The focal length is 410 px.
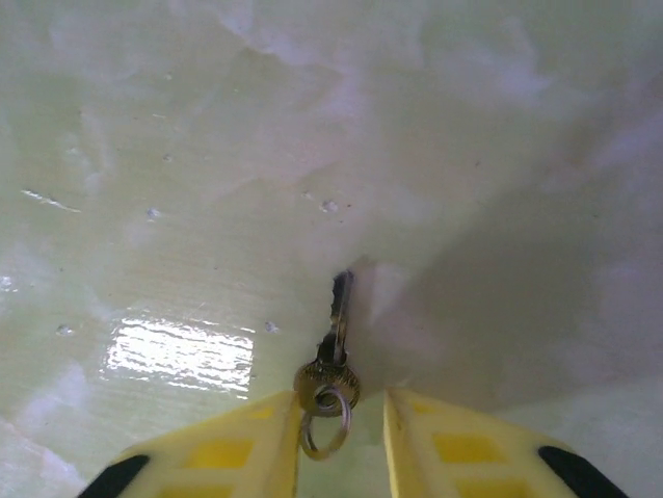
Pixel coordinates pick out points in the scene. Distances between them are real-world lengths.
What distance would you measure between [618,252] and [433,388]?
0.162ft

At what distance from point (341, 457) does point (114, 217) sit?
0.080 m

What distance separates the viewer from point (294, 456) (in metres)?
0.081

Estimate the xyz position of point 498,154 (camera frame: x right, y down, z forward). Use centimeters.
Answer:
(3.6, -2.0, 8.6)

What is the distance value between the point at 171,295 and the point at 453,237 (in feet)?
0.222

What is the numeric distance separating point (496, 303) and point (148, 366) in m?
0.085

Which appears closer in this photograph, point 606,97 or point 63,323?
point 606,97

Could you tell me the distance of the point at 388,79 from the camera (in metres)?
0.088

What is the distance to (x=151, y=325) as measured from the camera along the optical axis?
10.0 centimetres

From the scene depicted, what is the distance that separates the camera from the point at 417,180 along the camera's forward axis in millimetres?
89

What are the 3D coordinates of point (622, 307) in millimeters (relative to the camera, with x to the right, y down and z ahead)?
(63, 13, 86)

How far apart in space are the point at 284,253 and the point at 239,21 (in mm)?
53

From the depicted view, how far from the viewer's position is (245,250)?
95 millimetres

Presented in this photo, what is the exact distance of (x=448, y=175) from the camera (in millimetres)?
88

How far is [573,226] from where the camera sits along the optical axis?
85mm

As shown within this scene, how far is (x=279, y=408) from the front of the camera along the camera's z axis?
8.1 centimetres

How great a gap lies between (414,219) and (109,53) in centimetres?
8.1

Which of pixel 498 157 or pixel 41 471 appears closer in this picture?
pixel 498 157

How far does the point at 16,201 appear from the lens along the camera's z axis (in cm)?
10.2

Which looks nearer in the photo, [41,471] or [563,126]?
[563,126]

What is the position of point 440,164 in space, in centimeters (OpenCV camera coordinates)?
(2.4, -1.8, 8.8)
